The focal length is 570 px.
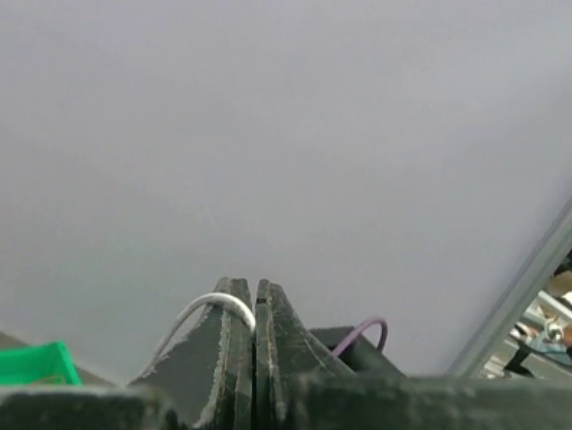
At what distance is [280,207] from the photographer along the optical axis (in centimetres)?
83.7

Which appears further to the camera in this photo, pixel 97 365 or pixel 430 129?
pixel 97 365

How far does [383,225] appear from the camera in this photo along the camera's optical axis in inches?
32.51

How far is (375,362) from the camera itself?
22.56 inches

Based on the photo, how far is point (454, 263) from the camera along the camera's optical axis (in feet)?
2.73

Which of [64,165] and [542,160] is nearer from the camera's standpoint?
[542,160]

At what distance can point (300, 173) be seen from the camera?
81.4 centimetres

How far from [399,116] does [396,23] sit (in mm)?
119

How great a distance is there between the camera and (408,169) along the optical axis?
31.18 inches

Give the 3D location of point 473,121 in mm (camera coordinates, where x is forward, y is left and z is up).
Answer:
(758, -247, 123)

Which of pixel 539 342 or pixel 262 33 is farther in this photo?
pixel 539 342

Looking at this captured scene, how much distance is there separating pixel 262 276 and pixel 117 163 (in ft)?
0.92

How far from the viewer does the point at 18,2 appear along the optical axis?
77.7 cm

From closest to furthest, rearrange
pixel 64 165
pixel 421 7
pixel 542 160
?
1. pixel 421 7
2. pixel 542 160
3. pixel 64 165

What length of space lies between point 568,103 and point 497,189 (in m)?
0.14

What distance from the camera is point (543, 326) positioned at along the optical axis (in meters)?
1.01

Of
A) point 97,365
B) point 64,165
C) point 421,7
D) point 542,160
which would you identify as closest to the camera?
point 421,7

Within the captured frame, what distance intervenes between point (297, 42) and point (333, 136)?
0.14 m

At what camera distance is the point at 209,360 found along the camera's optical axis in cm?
8.6

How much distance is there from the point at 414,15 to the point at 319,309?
448 millimetres

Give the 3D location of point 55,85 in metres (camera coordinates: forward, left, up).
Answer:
(0.814, 0.337, 0.189)

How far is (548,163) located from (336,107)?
0.29 metres

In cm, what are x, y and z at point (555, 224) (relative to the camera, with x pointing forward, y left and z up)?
(78.9, -37.0, -1.3)
